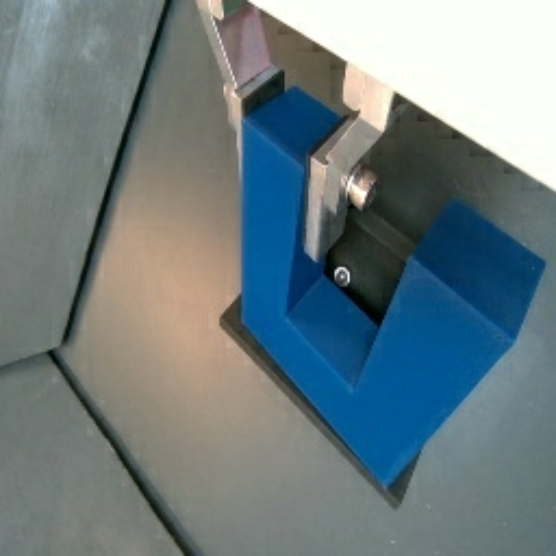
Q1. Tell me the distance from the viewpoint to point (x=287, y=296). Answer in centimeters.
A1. From the viewpoint of this photo, point (x=287, y=296) is 15.3 cm away.

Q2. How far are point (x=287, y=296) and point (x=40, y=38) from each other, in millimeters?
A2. The estimated distance from point (x=40, y=38) to point (x=287, y=296) is 232 mm.

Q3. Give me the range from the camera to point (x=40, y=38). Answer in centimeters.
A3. The distance between the lens and point (x=40, y=38) is 23.7 cm.

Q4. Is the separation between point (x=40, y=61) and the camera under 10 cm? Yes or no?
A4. no

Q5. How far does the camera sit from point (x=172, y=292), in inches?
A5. From the viewpoint of this photo, point (x=172, y=292) is 10.4 in away.

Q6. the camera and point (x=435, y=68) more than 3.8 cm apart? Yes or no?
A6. yes

